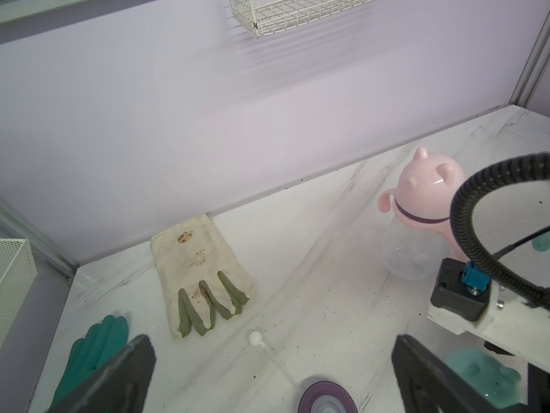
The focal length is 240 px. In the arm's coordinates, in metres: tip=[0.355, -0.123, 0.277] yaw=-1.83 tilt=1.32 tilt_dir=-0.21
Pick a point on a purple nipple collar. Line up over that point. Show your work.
Purple nipple collar: at (328, 408)
Going straight down, the gripper lands: below the image
Offset right in the image ≈ 0.014 m
Offset up in the image ≈ 0.026 m
Image right, in the arm's axes = (cos(yaw), sin(yaw)) = (cos(-1.83), sin(-1.83)) = (-0.256, -0.967)
Image up, in the arm's axes = (-sin(yaw), cos(yaw)) = (0.967, -0.256)
Move = offset right * image right + offset up * image up = 0.014 * (-0.256, -0.967) + 0.026 * (0.967, -0.256) = (0.022, -0.020) m
New position = tip + move = (0.355, -0.123) + (0.022, -0.020) = (0.377, -0.143) m
Length of the move = sqrt(0.022^2 + (-0.020)^2) = 0.030 m
Lined up before moving (within 0.02 m)? 0.030 >= 0.02, so no
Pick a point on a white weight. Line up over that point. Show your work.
White weight: at (255, 338)
Going straight down, the gripper lands: below the image
Offset right in the image ≈ -0.076 m
Offset up in the image ≈ 0.107 m
Image right, in the arm's axes = (cos(yaw), sin(yaw)) = (cos(-1.83), sin(-1.83)) = (-0.256, -0.967)
Image up, in the arm's axes = (-sin(yaw), cos(yaw)) = (0.967, -0.256)
Move = offset right * image right + offset up * image up = -0.076 * (-0.256, -0.967) + 0.107 * (0.967, -0.256) = (0.123, 0.046) m
New position = tip + move = (0.355, -0.123) + (0.123, 0.046) = (0.478, -0.077) m
Length of the move = sqrt(0.123^2 + 0.046^2) = 0.131 m
Lined up before moving (within 0.02 m)? 0.131 >= 0.02, so no
